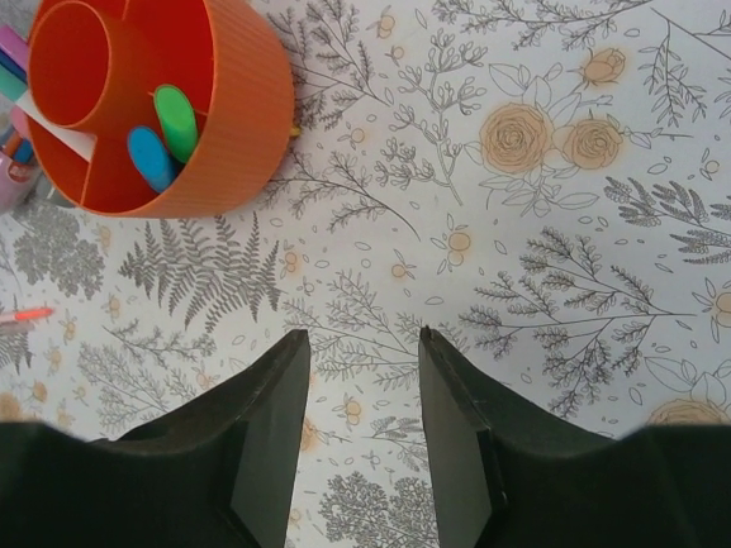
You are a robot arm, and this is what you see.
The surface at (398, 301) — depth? 31.4 cm
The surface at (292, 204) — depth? 34.0 cm
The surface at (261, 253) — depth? 35.3 cm
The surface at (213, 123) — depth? 24.7 cm
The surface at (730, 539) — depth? 2.9 cm
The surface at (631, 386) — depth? 26.3 cm
